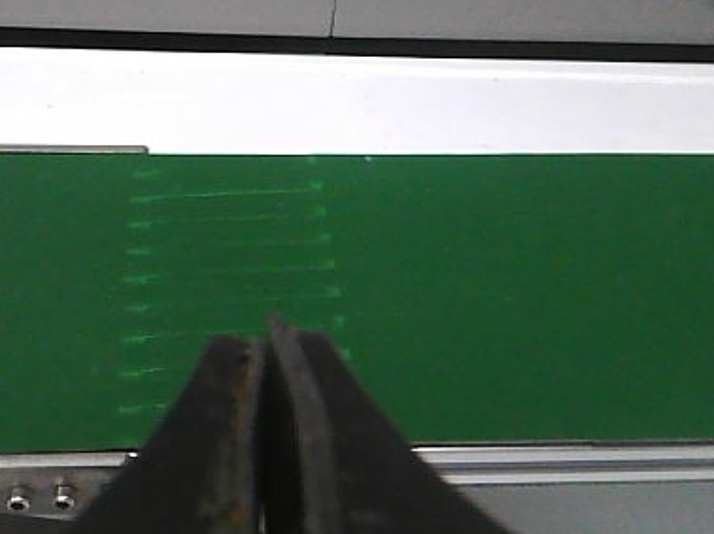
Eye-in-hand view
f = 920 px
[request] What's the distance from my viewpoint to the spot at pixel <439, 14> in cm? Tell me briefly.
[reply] Looks like 58.6cm.
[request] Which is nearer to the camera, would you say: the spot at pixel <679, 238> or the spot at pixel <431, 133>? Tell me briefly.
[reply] It looks like the spot at pixel <679, 238> is nearer.
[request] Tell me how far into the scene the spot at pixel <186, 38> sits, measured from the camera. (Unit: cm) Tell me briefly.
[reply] 58.0cm or so.
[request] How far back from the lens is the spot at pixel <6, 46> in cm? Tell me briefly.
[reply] 56.3cm from the camera.
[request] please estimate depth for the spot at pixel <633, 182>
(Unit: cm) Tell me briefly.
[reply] Estimated at 42.1cm.
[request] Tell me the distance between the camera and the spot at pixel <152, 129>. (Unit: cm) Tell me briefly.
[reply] Looks like 51.8cm.
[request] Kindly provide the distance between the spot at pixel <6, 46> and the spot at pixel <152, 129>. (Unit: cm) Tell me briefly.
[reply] That's roughly 13.0cm.
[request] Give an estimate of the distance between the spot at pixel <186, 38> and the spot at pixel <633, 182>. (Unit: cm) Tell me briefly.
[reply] About 30.0cm.
